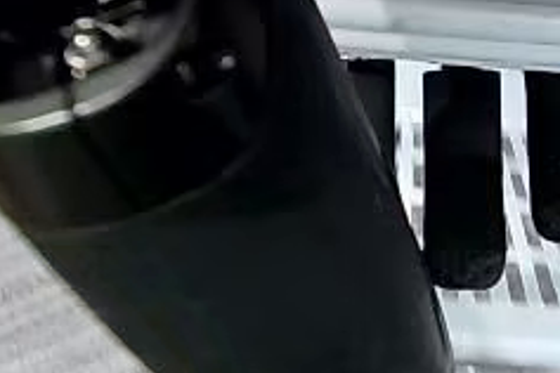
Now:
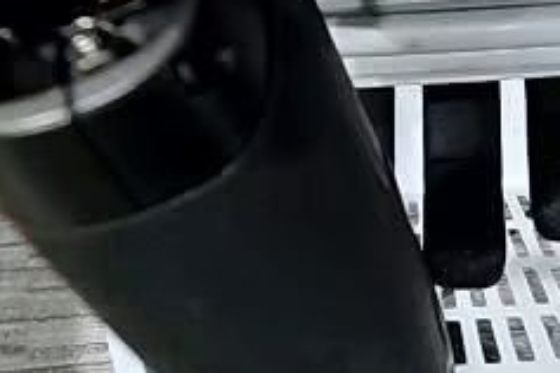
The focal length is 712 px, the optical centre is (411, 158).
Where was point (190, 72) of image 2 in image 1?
on the gripper
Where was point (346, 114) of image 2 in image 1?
on the gripper
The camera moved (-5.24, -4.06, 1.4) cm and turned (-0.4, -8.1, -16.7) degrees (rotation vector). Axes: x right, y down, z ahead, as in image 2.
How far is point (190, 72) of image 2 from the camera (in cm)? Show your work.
Match in image 1: it moves with the camera, so can't triangulate
Depth by eye ≈ 5.3 cm
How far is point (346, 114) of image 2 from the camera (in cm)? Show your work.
Match in image 1: it moves with the camera, so can't triangulate
Depth by eye ≈ 6.7 cm
